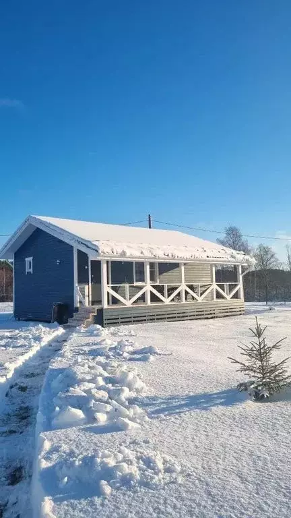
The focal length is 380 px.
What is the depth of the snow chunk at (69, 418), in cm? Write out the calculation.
Endpoints: (51, 423), (86, 417)
Physical span ~ 36.9 cm
Span in pixels = sqrt((86 - 51)**2 + (423 - 417)**2) = 36 px
Depth = focal length * physical span / span in pixels = 380 * 36.9 / 36 = 389.5 cm
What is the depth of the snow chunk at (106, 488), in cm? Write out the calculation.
Endpoints: (105, 480), (105, 496)
Physical span ~ 10.6 cm
Span in pixels = 496 - 480 = 16 px
Depth = focal length * physical span / span in pixels = 380 * 10.6 / 16 = 251.8 cm
